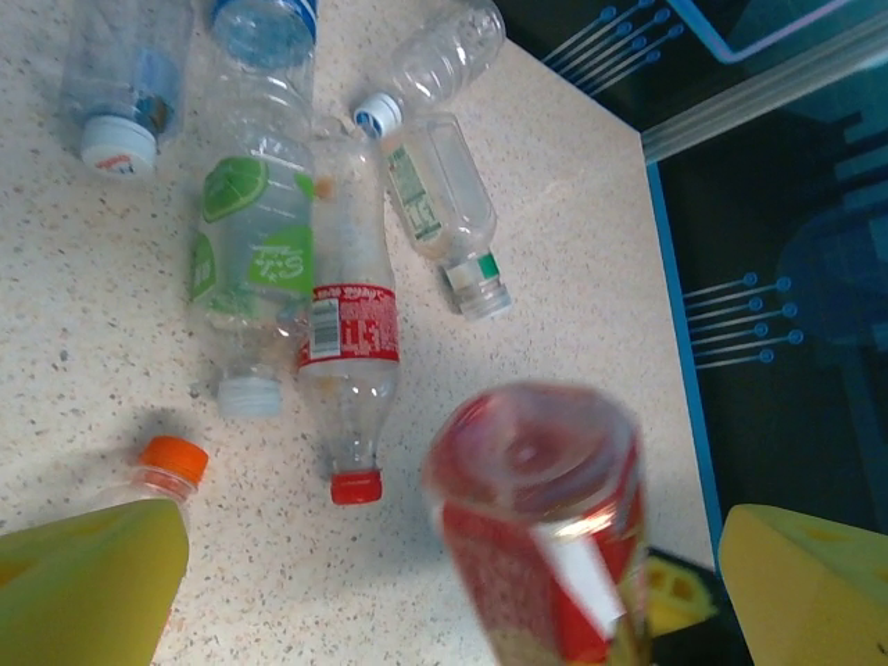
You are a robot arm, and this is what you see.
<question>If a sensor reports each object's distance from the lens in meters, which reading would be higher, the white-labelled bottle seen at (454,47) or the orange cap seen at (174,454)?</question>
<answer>the white-labelled bottle</answer>
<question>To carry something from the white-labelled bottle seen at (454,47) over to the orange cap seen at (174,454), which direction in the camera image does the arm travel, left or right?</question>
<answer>left</answer>
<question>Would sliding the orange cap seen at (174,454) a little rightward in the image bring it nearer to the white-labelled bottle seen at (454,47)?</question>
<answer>yes</answer>
